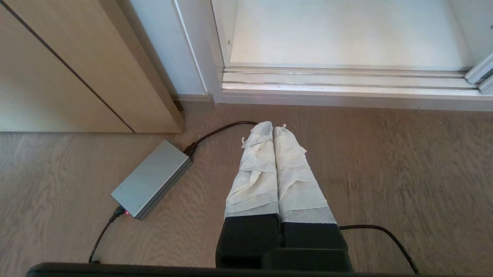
Side to side, the width of the small grey box at (143, 189) is about 10.8cm.
Measured along its longest side, the small grey box at (143, 189) is about 20.7cm.
The small grey box at (143, 189) lies at roughly 68.0cm from the camera.
